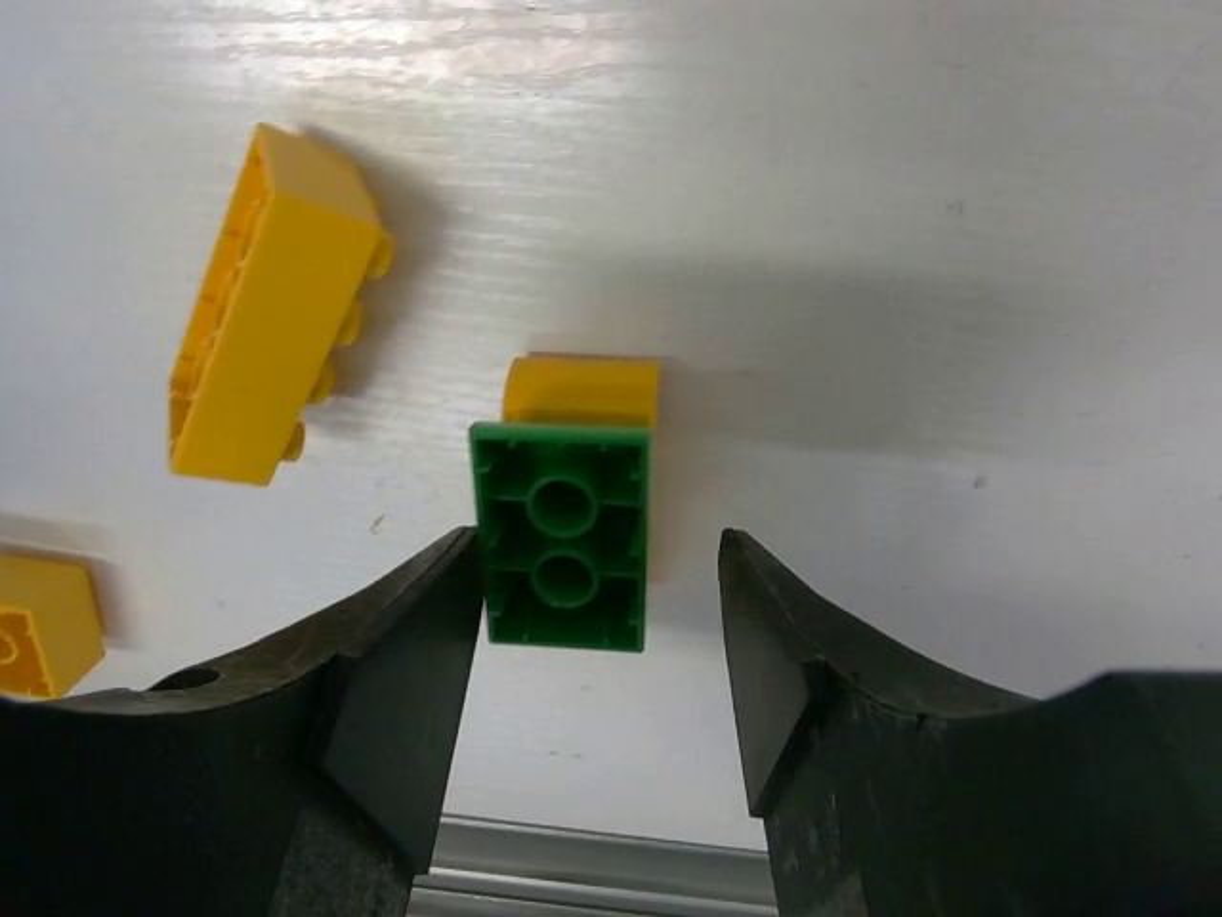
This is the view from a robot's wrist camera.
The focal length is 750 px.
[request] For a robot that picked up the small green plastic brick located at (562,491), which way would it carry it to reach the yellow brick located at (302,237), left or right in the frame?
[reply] Left.
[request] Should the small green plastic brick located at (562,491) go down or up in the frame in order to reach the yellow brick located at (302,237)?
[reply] Up.
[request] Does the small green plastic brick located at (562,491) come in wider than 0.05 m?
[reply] Nope.
